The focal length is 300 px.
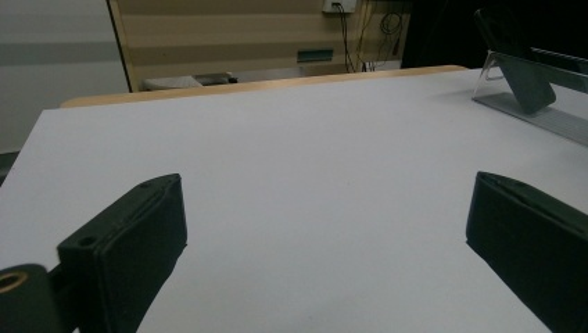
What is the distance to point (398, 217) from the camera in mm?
226

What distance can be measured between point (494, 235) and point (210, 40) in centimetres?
145.9

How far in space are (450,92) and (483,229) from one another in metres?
0.466

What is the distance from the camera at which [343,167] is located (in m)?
0.279

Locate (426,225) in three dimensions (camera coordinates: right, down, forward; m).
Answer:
(0.097, 0.044, 0.219)

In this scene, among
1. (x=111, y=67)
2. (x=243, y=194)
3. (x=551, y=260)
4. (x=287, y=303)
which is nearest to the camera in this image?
(x=551, y=260)

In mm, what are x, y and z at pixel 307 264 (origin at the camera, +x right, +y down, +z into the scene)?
(8, 61, 184)

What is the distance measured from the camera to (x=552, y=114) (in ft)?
1.210

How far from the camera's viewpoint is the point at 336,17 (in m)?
1.524

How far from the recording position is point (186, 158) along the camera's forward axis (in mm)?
276

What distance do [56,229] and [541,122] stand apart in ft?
1.700

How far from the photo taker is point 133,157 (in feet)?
0.894

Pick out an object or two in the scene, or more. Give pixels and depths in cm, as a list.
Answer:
- stand [534,114]: 38.6 cm

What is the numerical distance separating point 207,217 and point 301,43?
147.5 cm

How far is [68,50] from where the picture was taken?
1.126 meters

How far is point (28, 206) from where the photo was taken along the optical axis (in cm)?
21.3

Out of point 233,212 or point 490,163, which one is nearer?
point 233,212

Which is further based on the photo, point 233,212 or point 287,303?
point 233,212
